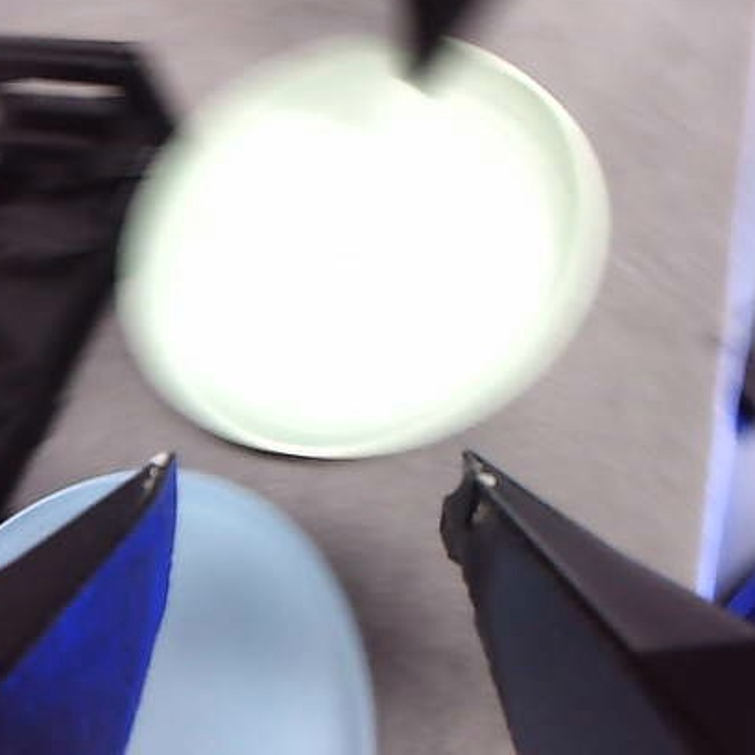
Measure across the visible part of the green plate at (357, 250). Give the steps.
Physical span ~ 24.2 cm
Edge pixels: (127, 244), (607, 254)
Span in pixels = sqrt((607 - 127)**2 + (254 - 244)**2) = 480 px
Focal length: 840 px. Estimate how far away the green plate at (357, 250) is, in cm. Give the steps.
Distance = focal length * physical span / span in pixels = 840 * 24.2 / 480 = 42.4 cm
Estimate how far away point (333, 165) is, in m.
0.442
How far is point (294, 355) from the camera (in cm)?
39.5
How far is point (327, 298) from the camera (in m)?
0.406
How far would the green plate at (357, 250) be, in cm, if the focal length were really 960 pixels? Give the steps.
Distance = focal length * physical span / span in pixels = 960 * 24.2 / 480 = 48.4 cm
